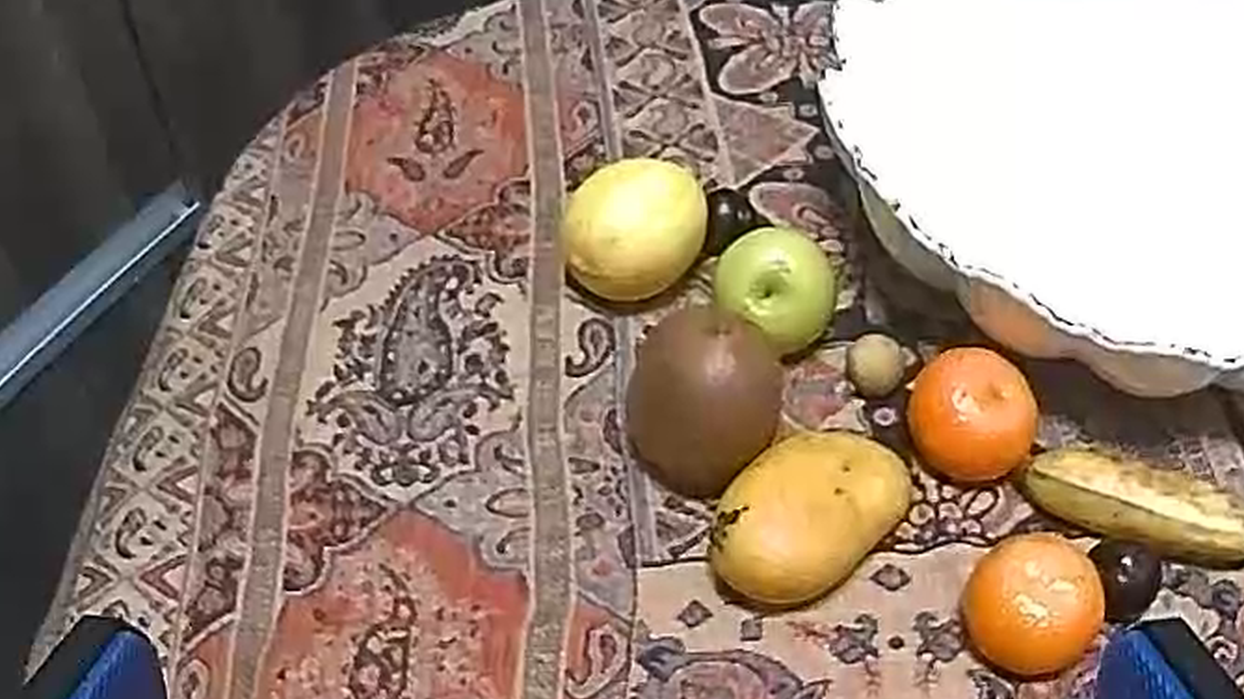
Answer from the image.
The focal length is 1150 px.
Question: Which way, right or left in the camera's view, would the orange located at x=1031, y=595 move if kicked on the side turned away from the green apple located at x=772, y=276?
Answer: Left.

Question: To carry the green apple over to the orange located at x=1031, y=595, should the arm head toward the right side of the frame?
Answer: Yes.

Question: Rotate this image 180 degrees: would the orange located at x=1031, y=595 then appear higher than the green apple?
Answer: Yes.

